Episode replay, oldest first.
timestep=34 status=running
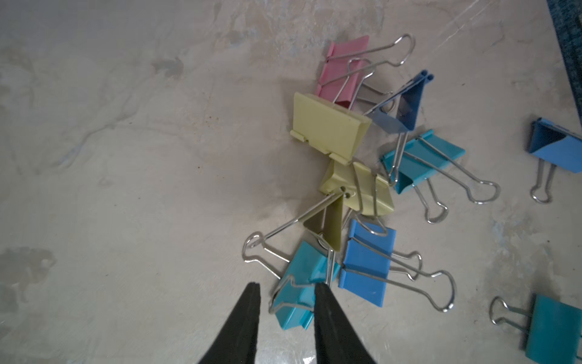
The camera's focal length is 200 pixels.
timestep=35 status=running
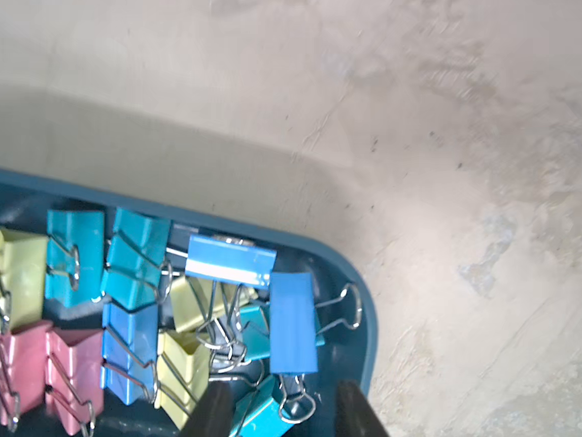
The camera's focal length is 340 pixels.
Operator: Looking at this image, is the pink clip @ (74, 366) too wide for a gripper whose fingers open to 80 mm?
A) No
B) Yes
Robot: A)
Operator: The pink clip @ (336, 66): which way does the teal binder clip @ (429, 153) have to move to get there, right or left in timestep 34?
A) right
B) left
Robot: B)
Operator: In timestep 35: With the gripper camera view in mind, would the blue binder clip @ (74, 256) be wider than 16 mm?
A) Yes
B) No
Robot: A)
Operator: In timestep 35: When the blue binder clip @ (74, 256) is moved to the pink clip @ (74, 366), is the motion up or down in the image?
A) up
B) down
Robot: B)
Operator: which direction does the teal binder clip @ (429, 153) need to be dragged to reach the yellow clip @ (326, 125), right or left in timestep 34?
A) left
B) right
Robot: A)
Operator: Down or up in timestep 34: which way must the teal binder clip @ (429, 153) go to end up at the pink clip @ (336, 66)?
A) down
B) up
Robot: B)
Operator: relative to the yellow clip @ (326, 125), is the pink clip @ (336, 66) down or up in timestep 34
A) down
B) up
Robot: B)
